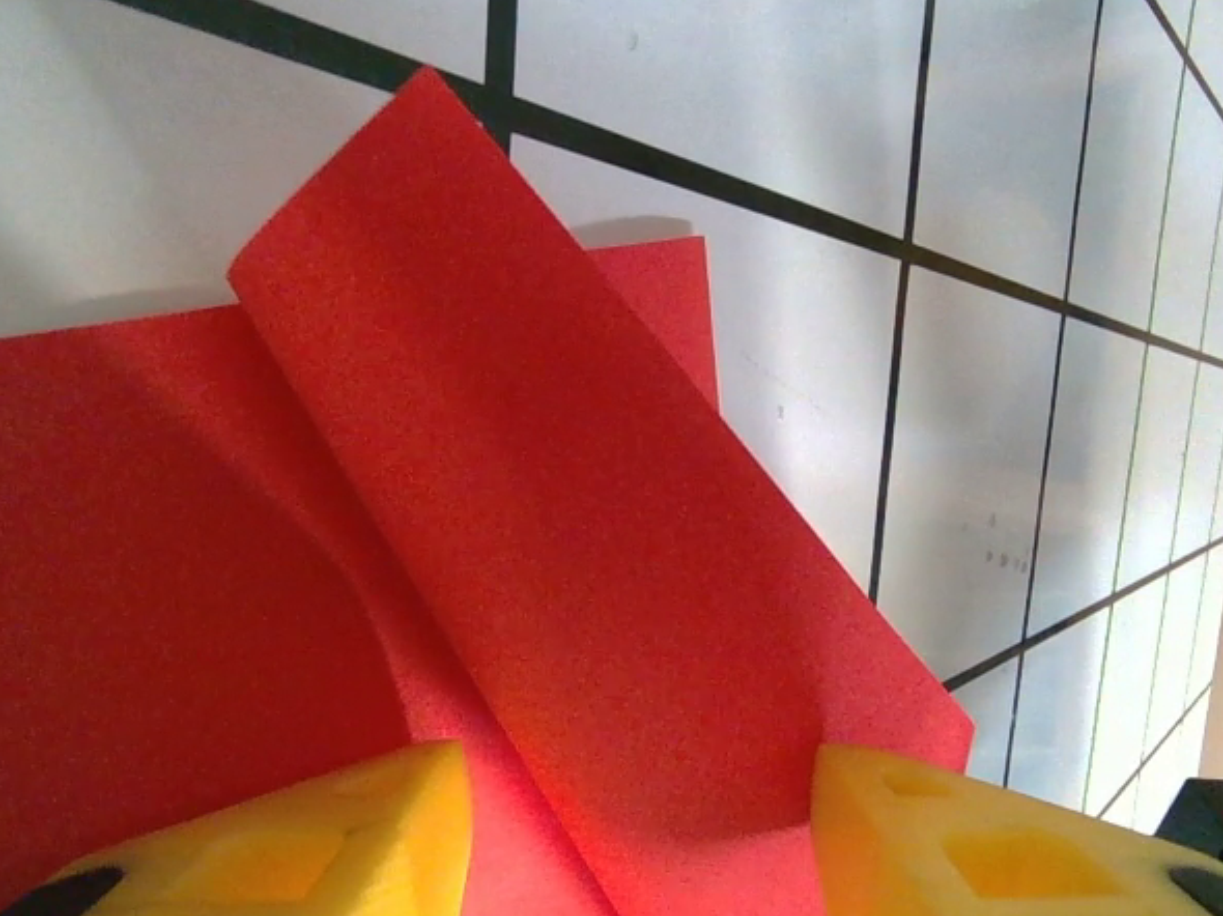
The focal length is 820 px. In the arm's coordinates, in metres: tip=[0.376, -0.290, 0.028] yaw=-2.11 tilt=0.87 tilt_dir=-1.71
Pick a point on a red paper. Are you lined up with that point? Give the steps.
Red paper: pixel (417, 498)
Where the gripper would land if lowered straight down: (636, 781)
Offset right in the image ≈ -0.019 m
Offset up in the image ≈ 0.034 m
Image right, in the arm's axes = (cos(yaw), sin(yaw)) = (cos(-2.11), sin(-2.11)) = (-0.513, -0.858)
Image up, in the arm's axes = (-sin(yaw), cos(yaw)) = (0.858, -0.513)
Move = offset right · image right + offset up · image up = -0.019 · (-0.513, -0.858) + 0.034 · (0.858, -0.513) = (0.039, -0.001) m
New position = tip + move = (0.376, -0.290) + (0.039, -0.001) = (0.415, -0.291) m
Length of the move = √(0.039² + (-0.001)²) = 0.039 m
Lined up (within 0.02 m)? 0.039 ≥ 0.02, so no
